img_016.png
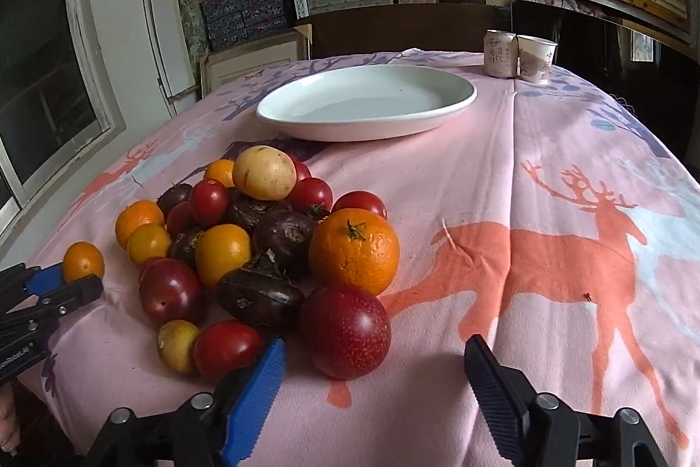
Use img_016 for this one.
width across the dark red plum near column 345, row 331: 4 cm
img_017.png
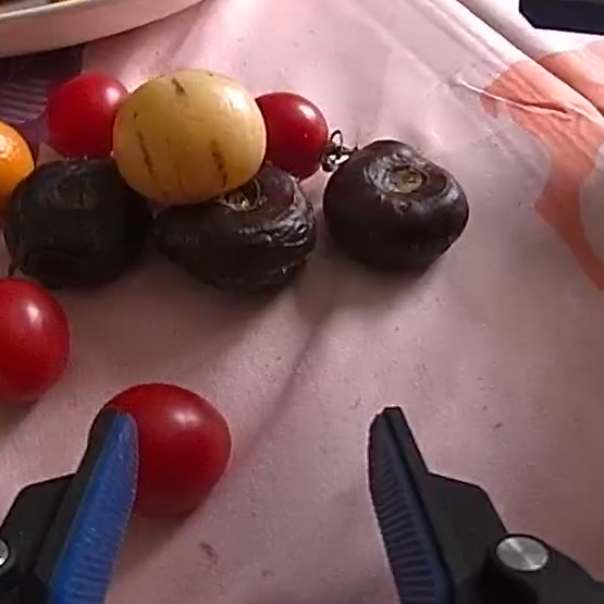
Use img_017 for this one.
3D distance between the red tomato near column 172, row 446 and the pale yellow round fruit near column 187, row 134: 8 cm
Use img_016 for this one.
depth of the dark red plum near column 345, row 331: 11 cm
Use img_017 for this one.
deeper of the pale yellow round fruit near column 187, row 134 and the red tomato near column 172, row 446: The pale yellow round fruit
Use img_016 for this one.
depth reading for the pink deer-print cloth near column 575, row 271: 15 cm
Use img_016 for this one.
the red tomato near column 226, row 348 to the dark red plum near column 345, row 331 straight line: 5 cm
